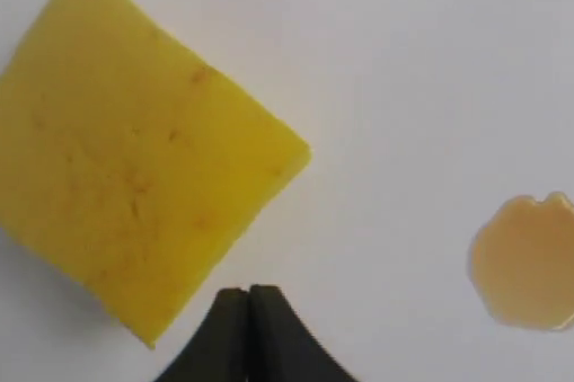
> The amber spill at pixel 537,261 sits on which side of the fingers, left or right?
Right
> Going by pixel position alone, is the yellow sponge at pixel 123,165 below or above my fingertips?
Above
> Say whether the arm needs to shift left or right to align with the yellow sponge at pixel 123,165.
Left
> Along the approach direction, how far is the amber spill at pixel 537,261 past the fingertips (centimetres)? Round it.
~11 centimetres
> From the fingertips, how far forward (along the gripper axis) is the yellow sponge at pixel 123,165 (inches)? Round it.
~4 inches
